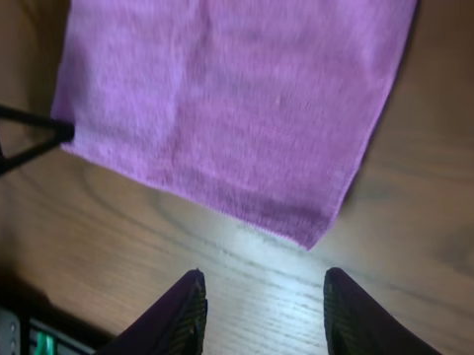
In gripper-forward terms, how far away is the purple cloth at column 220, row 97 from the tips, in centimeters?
About 17.5 centimeters along the axis.

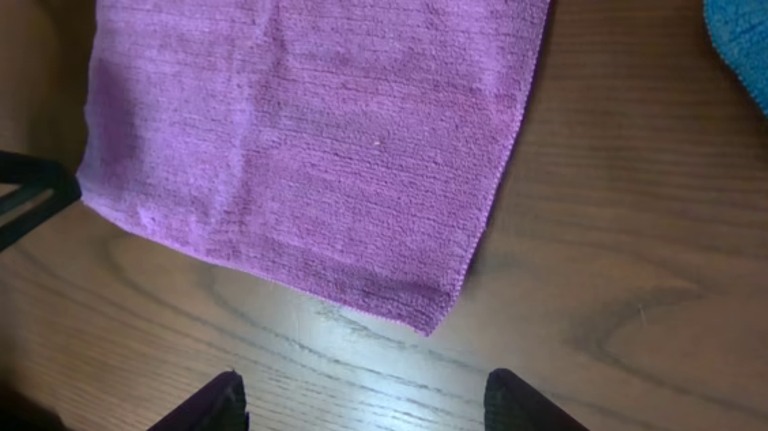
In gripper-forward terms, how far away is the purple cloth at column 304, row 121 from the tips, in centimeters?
About 19.1 centimeters along the axis.

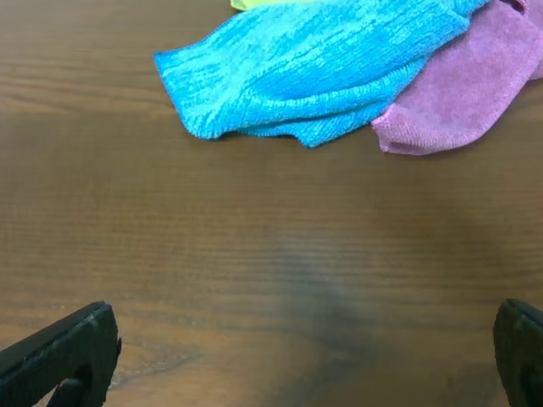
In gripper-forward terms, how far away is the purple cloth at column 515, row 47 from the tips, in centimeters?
About 26.9 centimeters along the axis.

